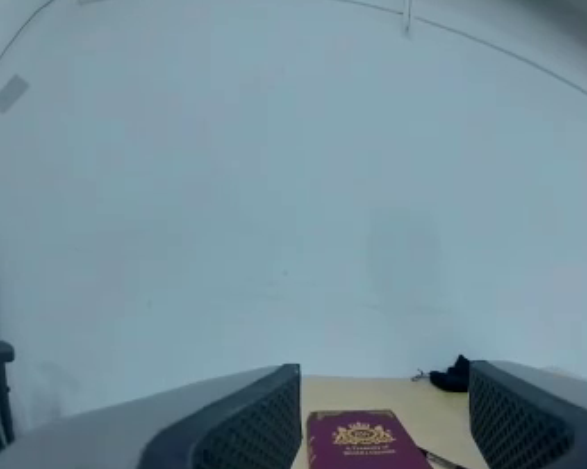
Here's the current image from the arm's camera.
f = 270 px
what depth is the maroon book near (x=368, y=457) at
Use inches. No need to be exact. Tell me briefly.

The depth of the maroon book near (x=368, y=457) is 12 inches.

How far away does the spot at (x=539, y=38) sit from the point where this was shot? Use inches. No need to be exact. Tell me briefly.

Along the camera's viewing axis, the spot at (x=539, y=38) is 32 inches out.

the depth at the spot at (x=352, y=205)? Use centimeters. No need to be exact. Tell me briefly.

The depth of the spot at (x=352, y=205) is 78 centimeters.

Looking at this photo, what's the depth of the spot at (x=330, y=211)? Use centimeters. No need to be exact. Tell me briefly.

The distance from the camera to the spot at (x=330, y=211) is 78 centimeters.

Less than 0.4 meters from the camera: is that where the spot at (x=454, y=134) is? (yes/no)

no

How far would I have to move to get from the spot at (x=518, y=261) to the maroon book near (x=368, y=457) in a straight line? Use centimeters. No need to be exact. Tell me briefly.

The distance of the spot at (x=518, y=261) from the maroon book near (x=368, y=457) is about 82 centimeters.

